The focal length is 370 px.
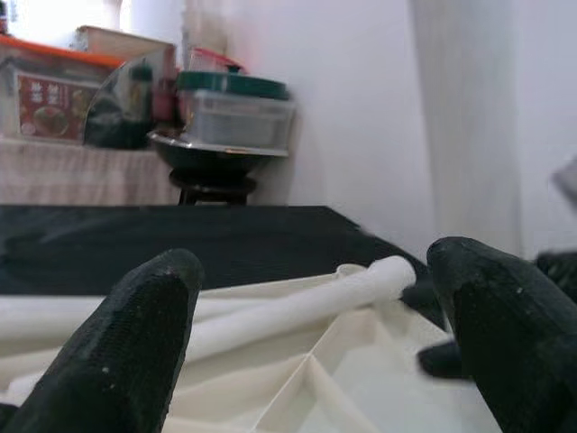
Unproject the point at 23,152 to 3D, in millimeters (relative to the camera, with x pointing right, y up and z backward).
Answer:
(-743, 175, -1007)

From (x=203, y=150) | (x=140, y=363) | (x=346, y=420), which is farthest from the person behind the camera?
(x=203, y=150)

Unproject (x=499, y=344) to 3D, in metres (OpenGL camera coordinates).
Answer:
(0.039, -0.024, -0.069)

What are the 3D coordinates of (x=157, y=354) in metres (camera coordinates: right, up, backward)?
(-0.026, -0.026, -0.070)

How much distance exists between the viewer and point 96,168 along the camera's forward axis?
3.644ft

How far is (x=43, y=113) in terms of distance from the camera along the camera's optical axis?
102.1 centimetres

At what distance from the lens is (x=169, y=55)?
1.22 metres

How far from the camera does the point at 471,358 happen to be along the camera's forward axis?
78 millimetres

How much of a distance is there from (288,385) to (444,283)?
0.25 meters

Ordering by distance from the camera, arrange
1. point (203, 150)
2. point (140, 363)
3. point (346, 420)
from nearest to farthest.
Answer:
point (140, 363) → point (346, 420) → point (203, 150)

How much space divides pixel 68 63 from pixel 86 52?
5.5 cm

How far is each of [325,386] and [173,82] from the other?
3.838 ft

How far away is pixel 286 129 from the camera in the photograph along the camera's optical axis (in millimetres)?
1006

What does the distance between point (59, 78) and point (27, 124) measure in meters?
0.15

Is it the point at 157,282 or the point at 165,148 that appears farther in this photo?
the point at 165,148

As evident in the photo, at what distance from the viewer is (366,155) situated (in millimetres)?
813

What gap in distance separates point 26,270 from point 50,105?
0.79 metres

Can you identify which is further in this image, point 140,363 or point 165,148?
point 165,148

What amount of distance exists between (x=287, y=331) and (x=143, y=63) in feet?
3.55

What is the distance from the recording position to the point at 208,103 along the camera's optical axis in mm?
896

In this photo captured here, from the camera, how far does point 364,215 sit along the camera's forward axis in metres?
0.82

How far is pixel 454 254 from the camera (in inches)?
3.51
